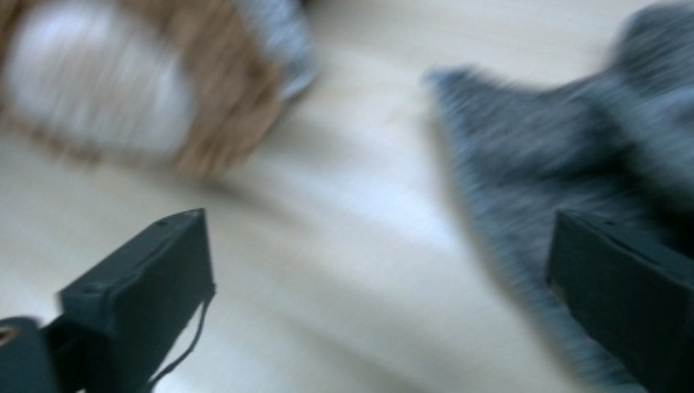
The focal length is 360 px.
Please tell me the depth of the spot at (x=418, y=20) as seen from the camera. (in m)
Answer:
Seen from the camera, the spot at (x=418, y=20) lies at a depth of 0.229 meters.
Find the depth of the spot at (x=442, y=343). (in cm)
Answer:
Seen from the camera, the spot at (x=442, y=343) lies at a depth of 13.4 centimeters.
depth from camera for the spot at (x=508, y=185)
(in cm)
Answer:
The z-distance from the camera to the spot at (x=508, y=185) is 15.1 centimeters.
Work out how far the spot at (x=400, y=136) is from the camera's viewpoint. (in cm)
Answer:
Measured from the camera, the spot at (x=400, y=136) is 18.4 centimeters away.
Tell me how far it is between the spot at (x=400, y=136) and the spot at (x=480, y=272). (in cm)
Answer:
The spot at (x=480, y=272) lies at a distance from the spot at (x=400, y=136) of about 7.8 centimeters.
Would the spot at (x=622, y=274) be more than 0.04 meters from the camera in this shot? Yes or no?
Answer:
Yes
